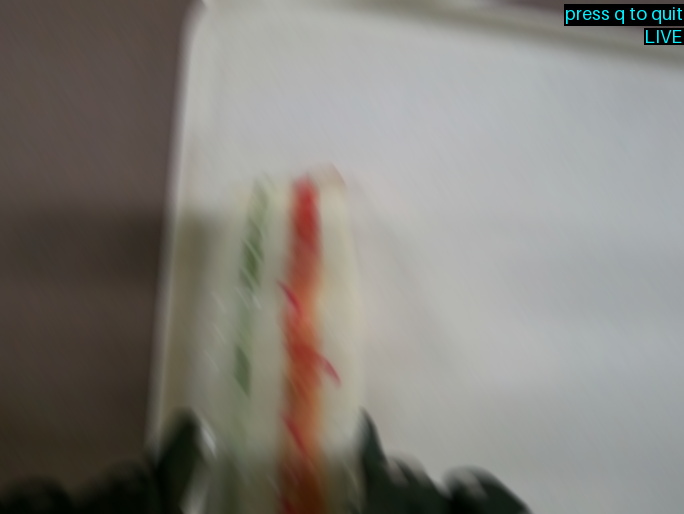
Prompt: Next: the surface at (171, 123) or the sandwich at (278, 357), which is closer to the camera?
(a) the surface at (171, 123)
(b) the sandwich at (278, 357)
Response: (b) the sandwich at (278, 357)

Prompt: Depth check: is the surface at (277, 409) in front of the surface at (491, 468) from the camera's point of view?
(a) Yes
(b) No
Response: (a) Yes

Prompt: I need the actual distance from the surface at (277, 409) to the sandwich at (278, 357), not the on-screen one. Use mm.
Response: 14 millimetres

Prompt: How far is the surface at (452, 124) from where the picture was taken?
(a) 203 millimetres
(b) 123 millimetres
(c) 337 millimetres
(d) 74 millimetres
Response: (a) 203 millimetres

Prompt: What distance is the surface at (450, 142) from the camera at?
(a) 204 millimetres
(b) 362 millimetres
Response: (a) 204 millimetres

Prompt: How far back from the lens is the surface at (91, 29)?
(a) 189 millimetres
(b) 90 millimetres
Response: (a) 189 millimetres

